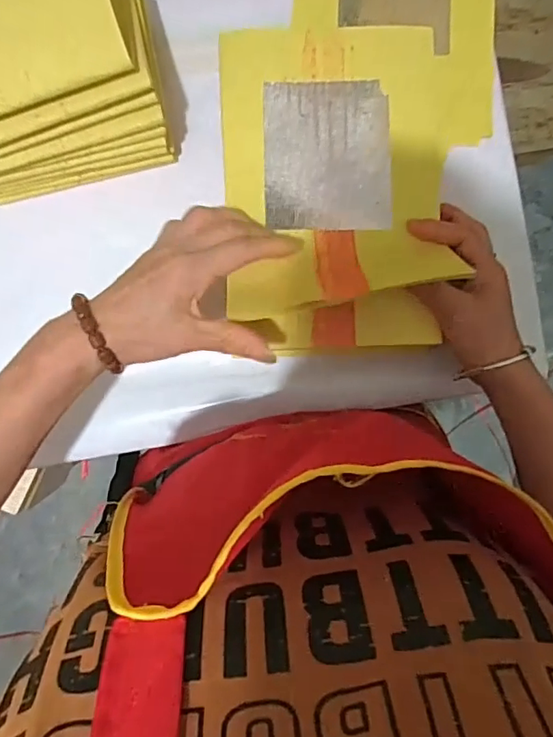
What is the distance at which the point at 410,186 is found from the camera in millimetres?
391

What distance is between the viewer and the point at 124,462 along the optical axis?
1.670 ft

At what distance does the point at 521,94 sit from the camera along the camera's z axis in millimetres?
1235

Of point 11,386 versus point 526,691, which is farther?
point 11,386

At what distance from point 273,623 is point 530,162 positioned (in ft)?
4.766

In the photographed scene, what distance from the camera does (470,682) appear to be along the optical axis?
0.158m

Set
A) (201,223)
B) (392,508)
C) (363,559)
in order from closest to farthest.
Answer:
(363,559) < (392,508) < (201,223)

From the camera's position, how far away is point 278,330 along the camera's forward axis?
38.4 centimetres

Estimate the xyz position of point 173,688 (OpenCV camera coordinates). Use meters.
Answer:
(-0.031, 0.096, 0.164)

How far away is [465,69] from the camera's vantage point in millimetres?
444

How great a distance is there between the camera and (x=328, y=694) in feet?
0.526

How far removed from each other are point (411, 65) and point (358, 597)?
36.3cm

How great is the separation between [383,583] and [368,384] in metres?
0.253

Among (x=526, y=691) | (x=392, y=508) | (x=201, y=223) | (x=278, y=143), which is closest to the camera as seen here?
(x=526, y=691)

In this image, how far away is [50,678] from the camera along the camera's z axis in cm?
17.5

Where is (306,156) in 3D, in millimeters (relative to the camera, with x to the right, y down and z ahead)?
(21, -152, 387)

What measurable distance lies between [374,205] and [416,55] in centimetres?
11.0

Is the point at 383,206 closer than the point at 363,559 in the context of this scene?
No

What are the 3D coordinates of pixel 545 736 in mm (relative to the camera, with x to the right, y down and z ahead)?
(70, 96, 144)

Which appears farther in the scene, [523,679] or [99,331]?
[99,331]

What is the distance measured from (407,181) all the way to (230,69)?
0.151 meters

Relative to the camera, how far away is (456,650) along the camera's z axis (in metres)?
0.166

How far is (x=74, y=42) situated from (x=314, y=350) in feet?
0.810
